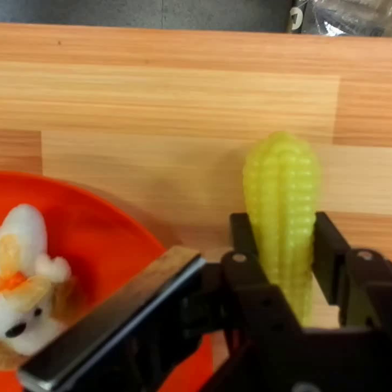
Query: How far is the small plush dog seen at column 15, row 288 from me, looking through this camera, in inches?
Result: 6.7
Query: Find the distance between the red plate seen at column 112, row 233 and the camera. In inches, please.
Result: 7.6
Query: Please give distance of the red plate seen at column 112, row 233 from the small plush dog seen at column 15, row 288. In inches, please.
Result: 1.9
Query: The surface at column 29, row 181 — depth, in inches?
Result: 7.3
Query: If you measured straight from the surface at column 15, row 35 to the surface at column 4, row 32 with a ruler, what would you get, in inches?
Result: 0.2
